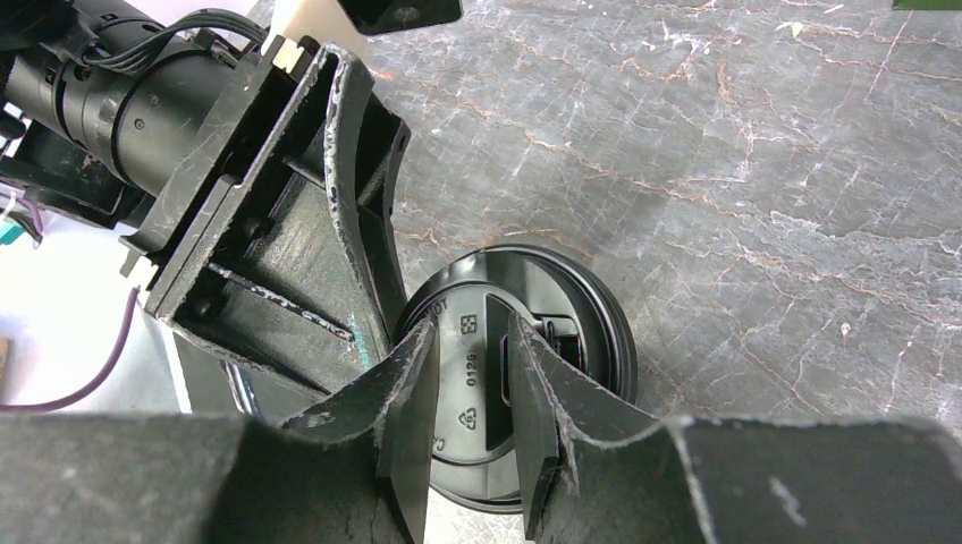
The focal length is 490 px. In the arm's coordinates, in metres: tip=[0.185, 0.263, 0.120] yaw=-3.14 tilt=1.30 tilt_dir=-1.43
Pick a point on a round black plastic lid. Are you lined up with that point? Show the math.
Round black plastic lid: at (503, 280)
Going straight down, the gripper lands at: (488, 336)
Offset right in the image ≈ 0.006 m
Offset up in the image ≈ 0.019 m
Image right, in the arm's axes = (cos(yaw), sin(yaw)) = (cos(-3.14), sin(-3.14)) = (-1.000, -0.002)
Image up, in the arm's axes = (-sin(yaw), cos(yaw)) = (0.002, -1.000)
Move = offset right × image right + offset up × image up = 0.006 × (-1.000, -0.002) + 0.019 × (0.002, -1.000) = (-0.006, -0.019) m
Goal = tip + move = (0.185, 0.263) + (-0.006, -0.019) = (0.179, 0.244) m
Length of the move = √((-0.006)² + (-0.019)²) = 0.01992 m
Lined up (within 0.02 m)? 0.01992 < 0.02, so yes
